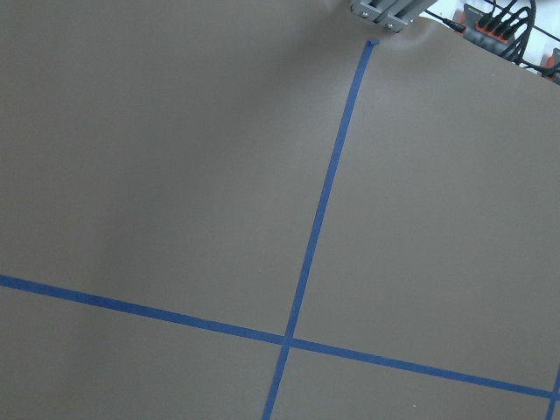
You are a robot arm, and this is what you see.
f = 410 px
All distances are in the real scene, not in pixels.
[request] Distance of the spot at pixel (167,399) relative to the spot at pixel (395,243)? Round it.
[reply] Measured point to point, the spot at pixel (395,243) and the spot at pixel (167,399) are 30 centimetres apart.
[request] Can you tell if the spot at pixel (432,337) is closer to the camera than the spot at pixel (233,194)?
[reply] No
[request] farther from camera: the spot at pixel (395,243) than the spot at pixel (159,98)?
[reply] Yes
[request] Range to the spot at pixel (466,137)? Round it.
[reply] The spot at pixel (466,137) has a depth from the camera of 50 centimetres.
[request] Which has the lower depth value, the spot at pixel (534,385) or the spot at pixel (167,399)?
[reply] Of the spot at pixel (167,399) and the spot at pixel (534,385), the one nearer the lens is the spot at pixel (167,399).
[request] How far is the spot at pixel (534,385) from the spot at pixel (233,194)? Round it.
[reply] The distance of the spot at pixel (534,385) from the spot at pixel (233,194) is about 47 centimetres.
